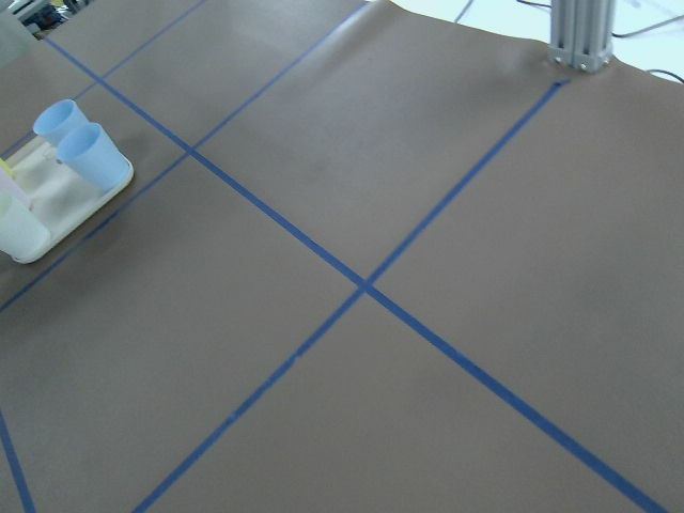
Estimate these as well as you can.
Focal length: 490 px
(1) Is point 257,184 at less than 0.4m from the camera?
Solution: No
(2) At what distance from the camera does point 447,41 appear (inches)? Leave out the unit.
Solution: 28.1
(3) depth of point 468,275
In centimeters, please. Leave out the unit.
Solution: 49.1
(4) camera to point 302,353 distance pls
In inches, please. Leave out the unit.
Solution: 19.6
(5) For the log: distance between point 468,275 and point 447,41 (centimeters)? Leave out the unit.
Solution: 39.9
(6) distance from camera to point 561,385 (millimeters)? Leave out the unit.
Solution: 407
